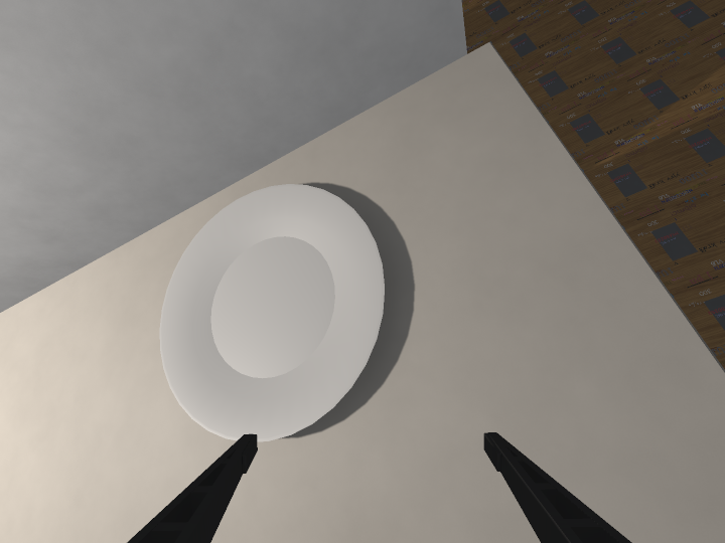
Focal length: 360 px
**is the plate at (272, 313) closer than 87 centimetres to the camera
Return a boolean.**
True

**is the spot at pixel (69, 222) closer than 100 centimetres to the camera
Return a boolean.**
True

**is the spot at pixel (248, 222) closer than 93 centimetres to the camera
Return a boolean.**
True

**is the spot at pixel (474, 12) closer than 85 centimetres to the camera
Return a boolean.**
False

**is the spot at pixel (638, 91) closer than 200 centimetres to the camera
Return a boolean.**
True

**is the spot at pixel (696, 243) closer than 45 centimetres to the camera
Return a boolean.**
False

